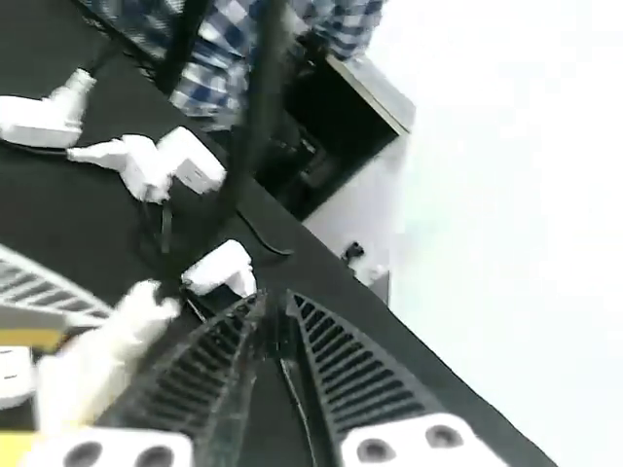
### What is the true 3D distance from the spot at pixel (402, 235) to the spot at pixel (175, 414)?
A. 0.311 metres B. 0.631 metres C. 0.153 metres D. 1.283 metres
D

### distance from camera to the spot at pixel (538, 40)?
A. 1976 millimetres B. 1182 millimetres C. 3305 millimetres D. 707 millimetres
B

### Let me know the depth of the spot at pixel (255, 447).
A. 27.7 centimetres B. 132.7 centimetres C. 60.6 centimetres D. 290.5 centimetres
A

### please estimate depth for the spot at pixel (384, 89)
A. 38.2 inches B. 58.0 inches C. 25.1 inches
B

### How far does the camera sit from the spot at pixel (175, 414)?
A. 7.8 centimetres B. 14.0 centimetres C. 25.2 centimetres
A

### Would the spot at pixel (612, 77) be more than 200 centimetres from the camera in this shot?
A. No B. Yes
A

